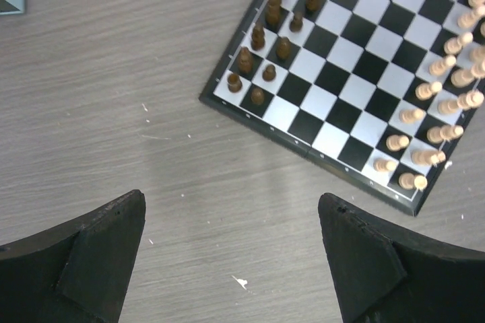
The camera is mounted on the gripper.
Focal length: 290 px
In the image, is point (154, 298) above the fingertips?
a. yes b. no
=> b. no
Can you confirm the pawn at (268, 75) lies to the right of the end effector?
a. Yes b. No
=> a. Yes
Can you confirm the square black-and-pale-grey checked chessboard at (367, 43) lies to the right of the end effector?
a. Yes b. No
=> a. Yes
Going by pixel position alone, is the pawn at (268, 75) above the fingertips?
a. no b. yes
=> b. yes
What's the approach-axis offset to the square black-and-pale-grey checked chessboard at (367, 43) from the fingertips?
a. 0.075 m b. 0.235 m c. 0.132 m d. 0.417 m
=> b. 0.235 m
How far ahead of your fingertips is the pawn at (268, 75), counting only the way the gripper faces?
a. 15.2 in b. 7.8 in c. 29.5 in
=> b. 7.8 in
